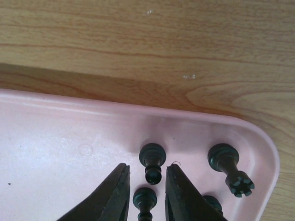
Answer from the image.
required jaw opening for the notched crown at x=240, y=183: 10 mm
sensor-to-black pawn at x=152, y=161 distance: 97 mm
viewer distance to the notched crown at x=240, y=183: 84 mm
